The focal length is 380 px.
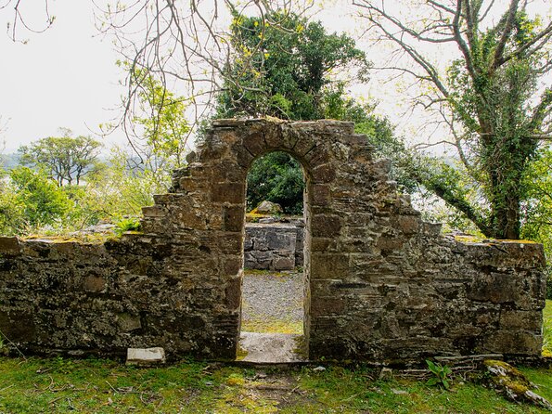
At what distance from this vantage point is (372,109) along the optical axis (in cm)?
1453

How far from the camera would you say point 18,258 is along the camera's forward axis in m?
4.42

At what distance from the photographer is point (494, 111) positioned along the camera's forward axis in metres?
9.45

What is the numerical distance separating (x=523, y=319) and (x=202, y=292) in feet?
12.8

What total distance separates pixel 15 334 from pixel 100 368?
45.6 inches

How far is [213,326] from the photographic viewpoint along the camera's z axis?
177 inches

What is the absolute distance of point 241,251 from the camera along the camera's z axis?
4.51 metres

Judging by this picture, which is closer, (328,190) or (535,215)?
(328,190)

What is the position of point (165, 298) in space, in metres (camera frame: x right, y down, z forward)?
(-1.30, 1.07, 4.47)

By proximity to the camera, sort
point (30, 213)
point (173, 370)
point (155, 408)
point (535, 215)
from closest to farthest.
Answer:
1. point (155, 408)
2. point (173, 370)
3. point (535, 215)
4. point (30, 213)

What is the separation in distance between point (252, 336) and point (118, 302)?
1807 millimetres

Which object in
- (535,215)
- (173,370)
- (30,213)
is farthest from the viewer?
(30,213)

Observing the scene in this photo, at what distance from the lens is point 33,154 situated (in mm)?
29513

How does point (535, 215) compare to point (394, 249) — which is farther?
point (535, 215)

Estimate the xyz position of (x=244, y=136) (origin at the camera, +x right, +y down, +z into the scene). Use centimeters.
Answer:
(-37, -82, 443)

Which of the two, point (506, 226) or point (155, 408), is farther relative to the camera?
point (506, 226)

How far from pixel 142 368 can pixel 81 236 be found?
1.82 meters

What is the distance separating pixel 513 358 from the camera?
4674 millimetres

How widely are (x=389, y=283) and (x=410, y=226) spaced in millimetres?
722

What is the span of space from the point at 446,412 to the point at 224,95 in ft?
37.8

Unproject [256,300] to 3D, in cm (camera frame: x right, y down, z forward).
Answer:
(-39, 185, 752)

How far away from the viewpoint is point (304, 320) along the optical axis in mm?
5130

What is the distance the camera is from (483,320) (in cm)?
460
